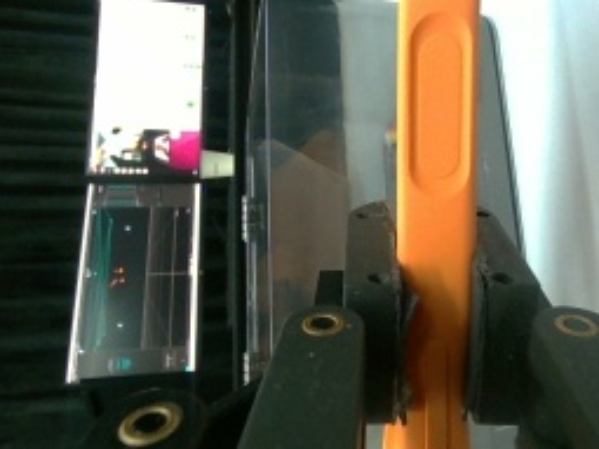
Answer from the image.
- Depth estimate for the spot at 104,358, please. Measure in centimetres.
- 170.6 centimetres
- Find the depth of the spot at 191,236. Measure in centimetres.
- 173.9 centimetres
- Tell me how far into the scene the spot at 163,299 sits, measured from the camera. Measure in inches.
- 67.8 inches
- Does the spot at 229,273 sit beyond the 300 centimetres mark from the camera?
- No
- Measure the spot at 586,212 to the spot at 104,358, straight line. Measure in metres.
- 1.750 metres
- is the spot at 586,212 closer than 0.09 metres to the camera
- No
